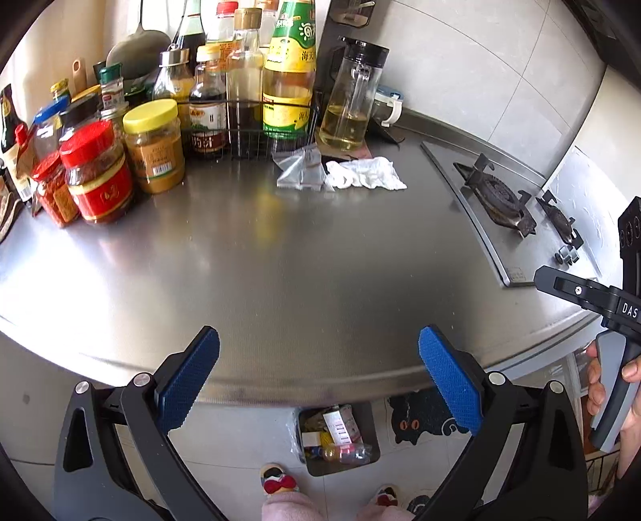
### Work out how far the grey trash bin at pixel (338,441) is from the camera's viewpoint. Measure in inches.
21.9in

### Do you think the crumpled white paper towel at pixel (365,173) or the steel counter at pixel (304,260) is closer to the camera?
the steel counter

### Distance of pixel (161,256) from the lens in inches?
8.5in

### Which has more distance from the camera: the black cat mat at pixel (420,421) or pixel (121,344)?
the black cat mat at pixel (420,421)

